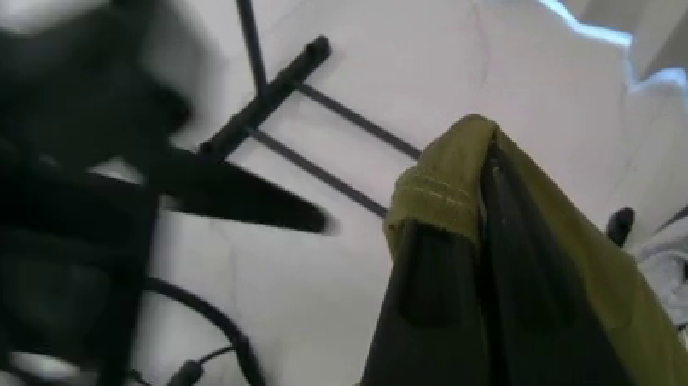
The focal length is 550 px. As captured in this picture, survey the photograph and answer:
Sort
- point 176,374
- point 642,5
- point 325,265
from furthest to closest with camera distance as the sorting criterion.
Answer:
point 642,5 > point 325,265 > point 176,374

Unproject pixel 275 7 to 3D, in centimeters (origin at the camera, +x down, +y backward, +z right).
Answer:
(-42.5, -127.8, -15.3)

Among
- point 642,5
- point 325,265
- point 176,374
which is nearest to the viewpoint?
point 176,374

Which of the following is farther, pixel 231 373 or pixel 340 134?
pixel 340 134

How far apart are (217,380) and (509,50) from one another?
90.8cm

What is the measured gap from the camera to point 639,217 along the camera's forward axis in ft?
3.380

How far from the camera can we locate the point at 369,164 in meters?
1.082

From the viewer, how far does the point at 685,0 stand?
3.332ft

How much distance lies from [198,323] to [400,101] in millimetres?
577

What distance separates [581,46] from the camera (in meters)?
1.242

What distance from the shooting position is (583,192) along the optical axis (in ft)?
3.462

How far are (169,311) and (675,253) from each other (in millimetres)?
756

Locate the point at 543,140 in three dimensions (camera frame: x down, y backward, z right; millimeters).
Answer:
(-109, -1112, 417)

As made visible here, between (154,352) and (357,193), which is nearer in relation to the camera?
(154,352)

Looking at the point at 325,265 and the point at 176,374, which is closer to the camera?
the point at 176,374

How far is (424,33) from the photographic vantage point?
4.098ft

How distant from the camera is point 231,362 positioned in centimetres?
90.7

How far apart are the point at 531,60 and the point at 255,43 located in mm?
626

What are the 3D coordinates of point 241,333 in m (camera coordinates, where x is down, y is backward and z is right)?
(0.225, -0.926, -0.161)

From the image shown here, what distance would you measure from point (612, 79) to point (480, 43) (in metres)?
0.315

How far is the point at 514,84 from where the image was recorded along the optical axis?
46.62 inches

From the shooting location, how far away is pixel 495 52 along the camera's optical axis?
1227mm

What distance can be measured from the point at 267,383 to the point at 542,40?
3.109 feet
